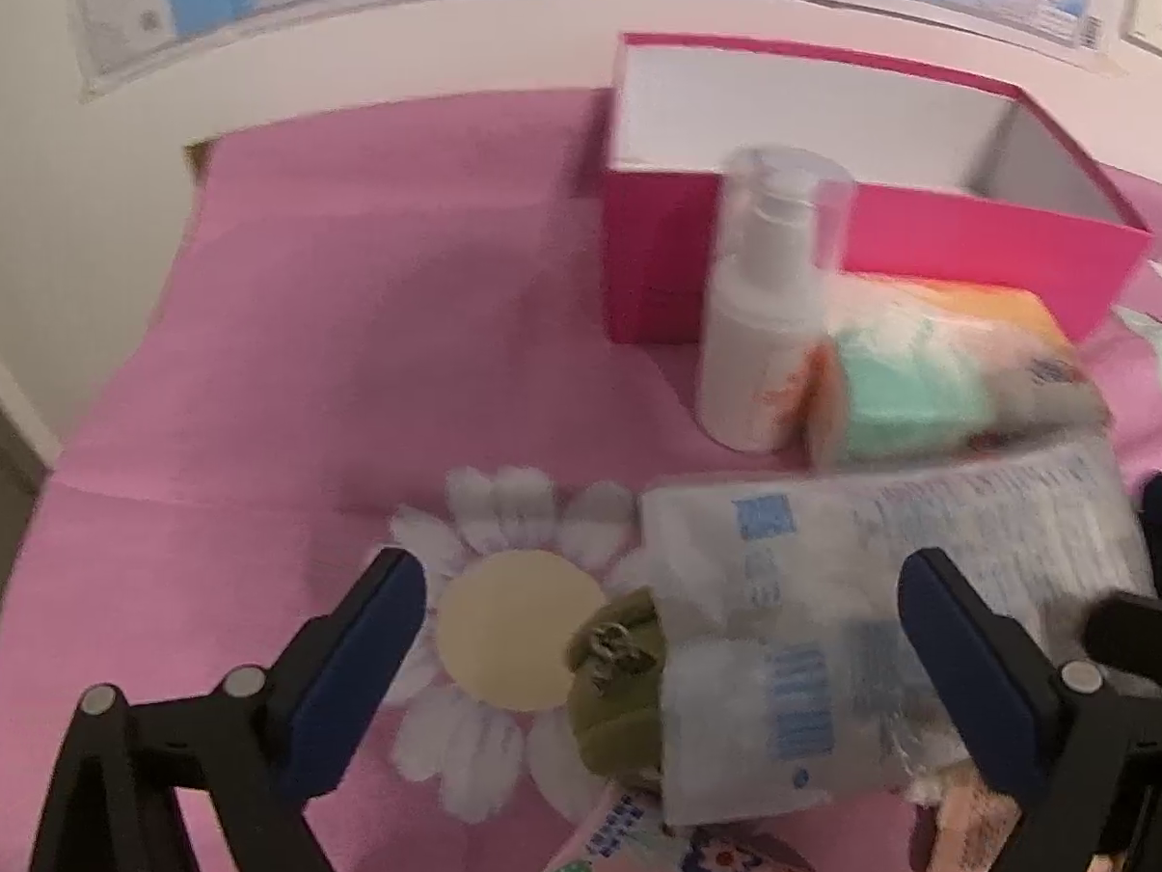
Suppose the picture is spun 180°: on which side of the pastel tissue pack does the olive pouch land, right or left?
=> Right
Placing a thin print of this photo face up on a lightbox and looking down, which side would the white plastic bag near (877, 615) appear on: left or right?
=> Right
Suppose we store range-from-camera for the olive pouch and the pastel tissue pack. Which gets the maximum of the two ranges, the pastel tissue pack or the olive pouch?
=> The pastel tissue pack
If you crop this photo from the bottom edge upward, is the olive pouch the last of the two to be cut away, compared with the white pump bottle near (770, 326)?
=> No
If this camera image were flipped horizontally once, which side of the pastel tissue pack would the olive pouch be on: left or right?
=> Right
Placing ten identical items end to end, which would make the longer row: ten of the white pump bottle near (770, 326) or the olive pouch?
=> The white pump bottle
